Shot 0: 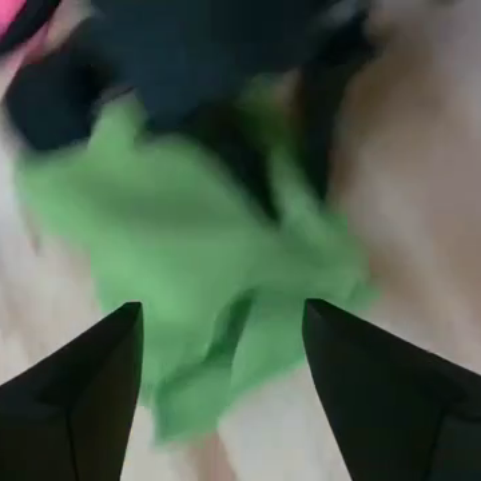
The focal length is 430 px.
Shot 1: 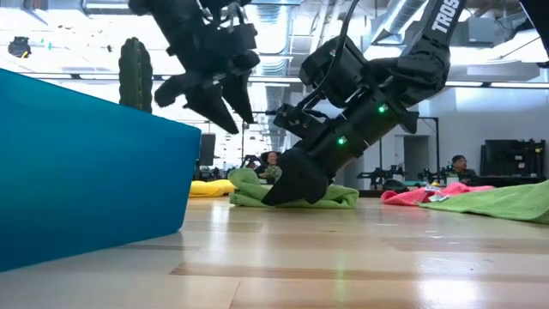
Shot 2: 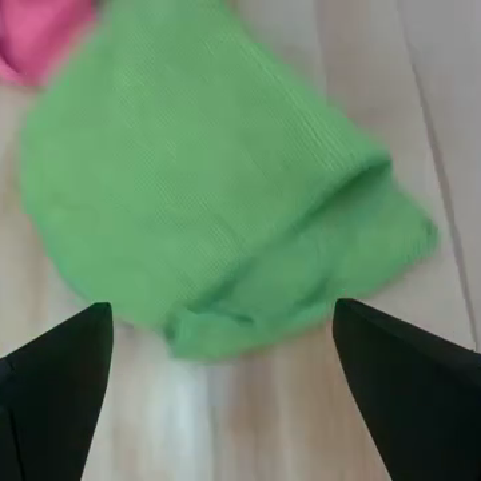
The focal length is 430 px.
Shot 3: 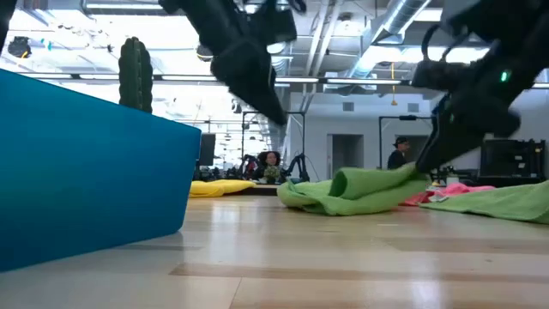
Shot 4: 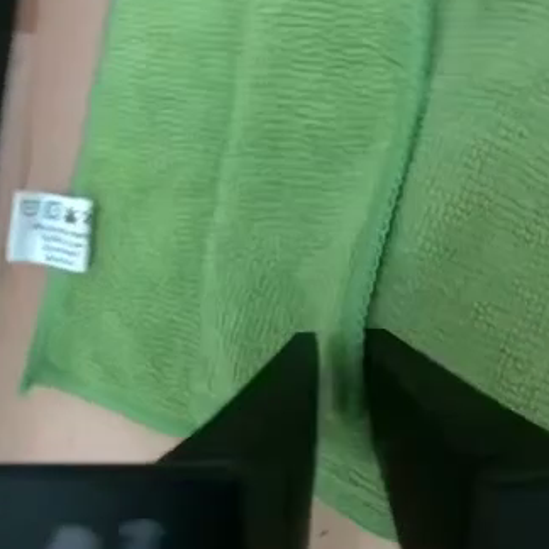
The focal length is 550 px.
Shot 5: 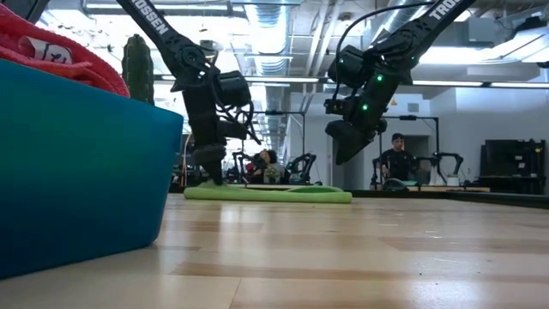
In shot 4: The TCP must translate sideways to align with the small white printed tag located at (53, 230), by 0.076 metres to the left.
